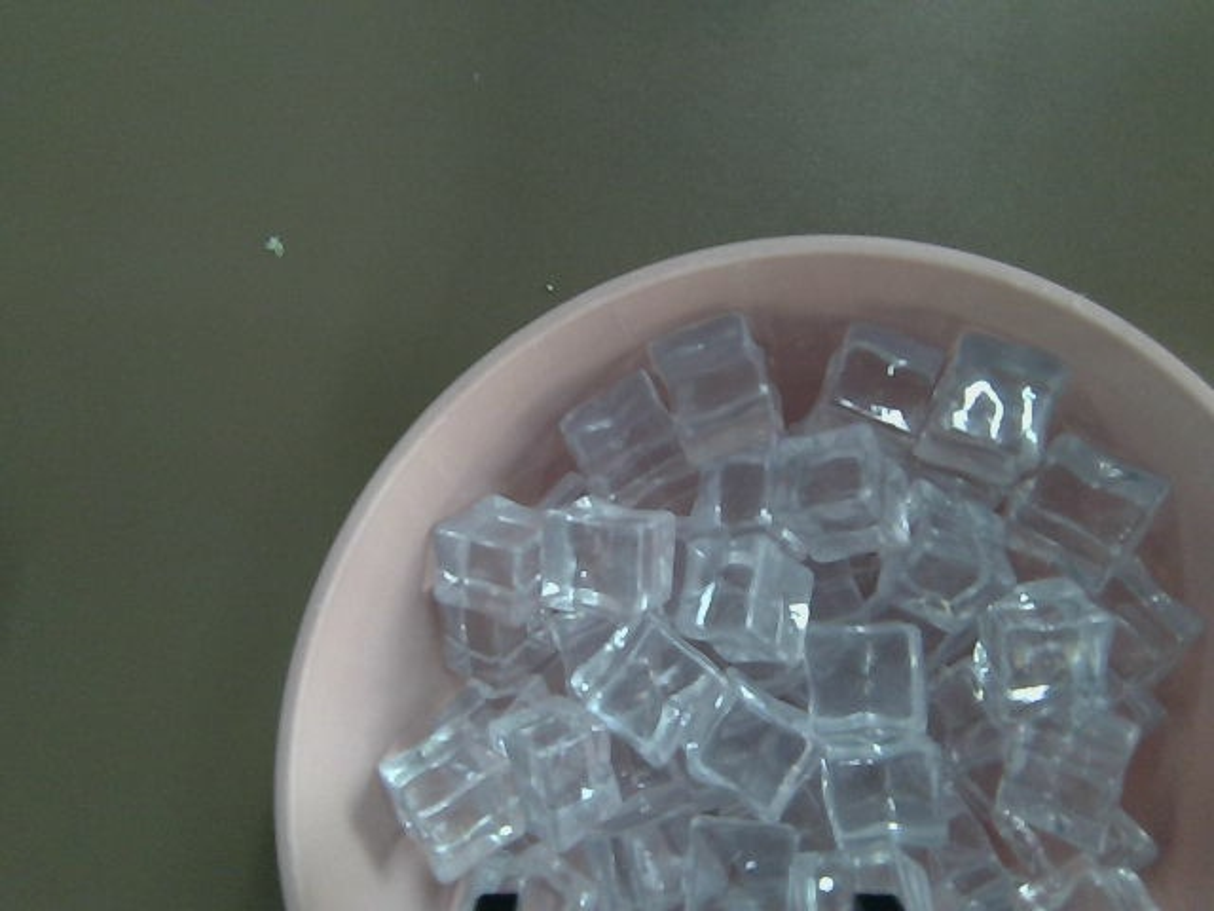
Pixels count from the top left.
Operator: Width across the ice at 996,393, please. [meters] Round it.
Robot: Approx. 0.02 m
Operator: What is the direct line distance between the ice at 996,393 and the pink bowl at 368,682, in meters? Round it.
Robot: Approx. 0.14 m
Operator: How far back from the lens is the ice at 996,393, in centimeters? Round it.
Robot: Approx. 18 cm
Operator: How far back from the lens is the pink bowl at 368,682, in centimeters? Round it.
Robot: Approx. 18 cm
